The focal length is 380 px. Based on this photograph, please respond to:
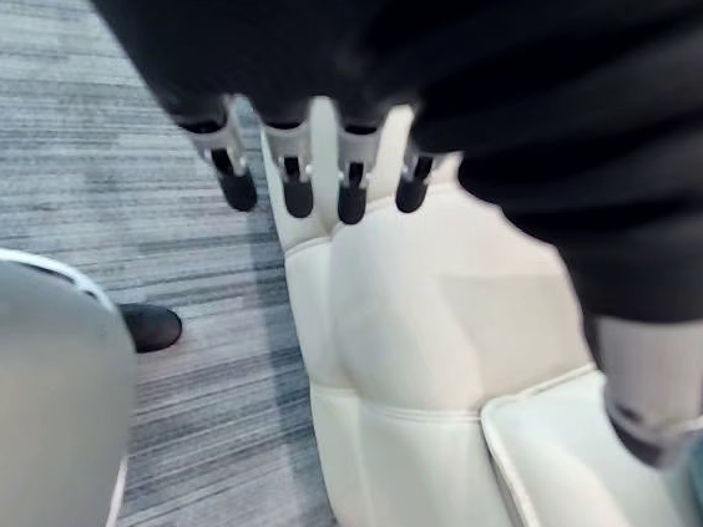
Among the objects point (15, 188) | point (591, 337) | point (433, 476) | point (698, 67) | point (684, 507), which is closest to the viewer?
point (698, 67)

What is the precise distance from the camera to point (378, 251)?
0.331 metres

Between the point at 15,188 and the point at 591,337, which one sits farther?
the point at 15,188

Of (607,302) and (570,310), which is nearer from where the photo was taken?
(607,302)

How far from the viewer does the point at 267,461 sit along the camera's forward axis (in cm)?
56.6

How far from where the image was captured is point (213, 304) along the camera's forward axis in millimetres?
569

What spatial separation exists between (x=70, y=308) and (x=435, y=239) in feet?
0.824

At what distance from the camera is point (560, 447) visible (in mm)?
262

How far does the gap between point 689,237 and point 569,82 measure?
0.040 metres

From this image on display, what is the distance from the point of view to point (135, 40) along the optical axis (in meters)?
0.073

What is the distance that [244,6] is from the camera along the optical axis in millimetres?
64

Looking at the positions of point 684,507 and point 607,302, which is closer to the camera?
point 607,302

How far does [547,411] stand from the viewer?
294 millimetres

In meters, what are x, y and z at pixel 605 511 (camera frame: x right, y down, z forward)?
(0.161, 0.158, 0.232)

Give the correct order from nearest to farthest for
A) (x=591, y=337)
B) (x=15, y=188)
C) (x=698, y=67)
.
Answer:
(x=698, y=67) → (x=591, y=337) → (x=15, y=188)

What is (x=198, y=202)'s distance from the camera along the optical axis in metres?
0.583

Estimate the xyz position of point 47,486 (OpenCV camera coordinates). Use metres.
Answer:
(-0.129, 0.095, 0.152)

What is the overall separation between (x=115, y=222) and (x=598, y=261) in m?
0.591

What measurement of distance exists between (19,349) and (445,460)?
0.937ft

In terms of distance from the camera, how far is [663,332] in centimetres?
9.3

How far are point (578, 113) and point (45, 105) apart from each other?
667 mm

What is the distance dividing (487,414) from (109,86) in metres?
0.645

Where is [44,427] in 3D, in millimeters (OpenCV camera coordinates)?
(-131, 70, 155)
